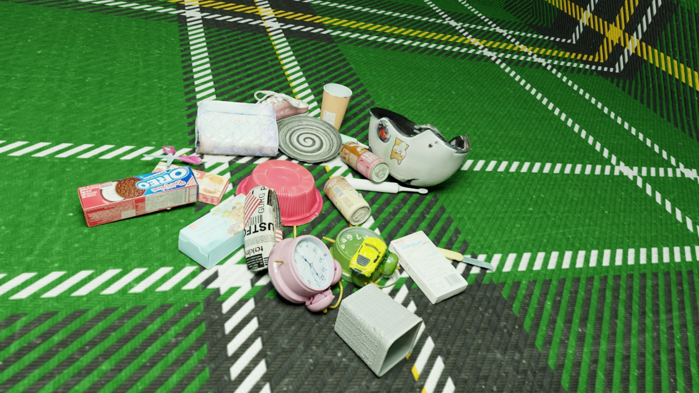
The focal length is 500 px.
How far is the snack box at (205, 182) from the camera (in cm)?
106.2
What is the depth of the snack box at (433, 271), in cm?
101.9
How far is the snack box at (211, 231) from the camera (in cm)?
95.8
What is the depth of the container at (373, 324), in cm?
83.2
